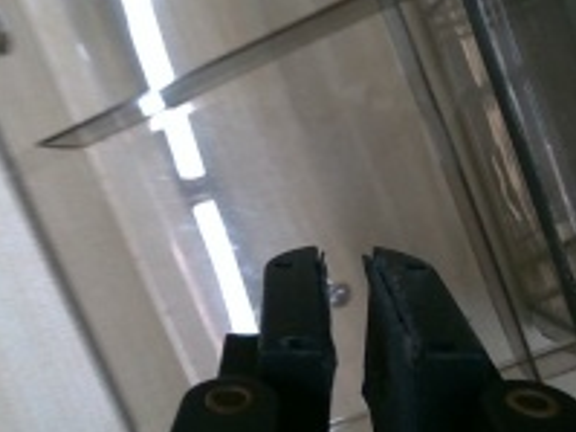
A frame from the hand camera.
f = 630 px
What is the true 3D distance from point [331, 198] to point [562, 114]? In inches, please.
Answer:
about 2.3 inches
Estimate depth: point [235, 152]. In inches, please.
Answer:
about 6.1 inches
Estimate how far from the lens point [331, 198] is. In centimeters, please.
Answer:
about 15.5 centimeters
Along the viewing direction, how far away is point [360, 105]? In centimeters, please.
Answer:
about 15.3 centimeters
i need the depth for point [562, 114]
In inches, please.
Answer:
about 6.0 inches
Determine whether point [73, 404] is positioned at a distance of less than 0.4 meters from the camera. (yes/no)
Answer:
yes
